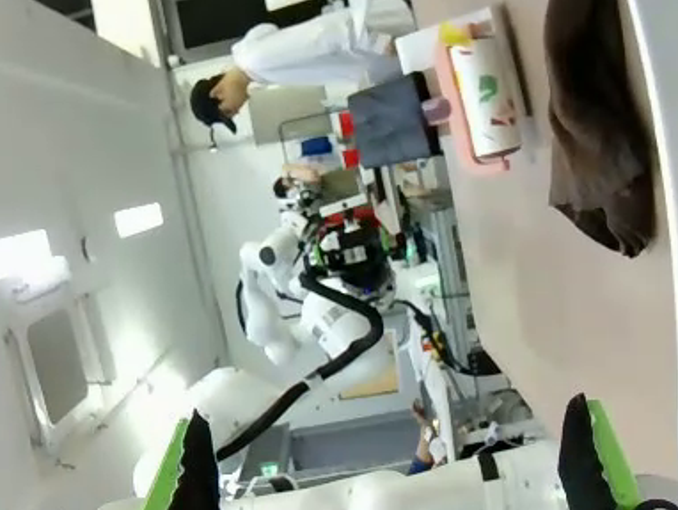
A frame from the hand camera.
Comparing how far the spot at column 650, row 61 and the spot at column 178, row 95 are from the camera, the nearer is the spot at column 650, row 61.
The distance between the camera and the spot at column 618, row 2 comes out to 34 cm.
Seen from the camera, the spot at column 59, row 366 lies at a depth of 304 cm.
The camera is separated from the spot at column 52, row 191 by 334 cm.
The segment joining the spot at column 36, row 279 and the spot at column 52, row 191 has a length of 60 cm.
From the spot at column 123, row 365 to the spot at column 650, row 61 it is 390 cm.
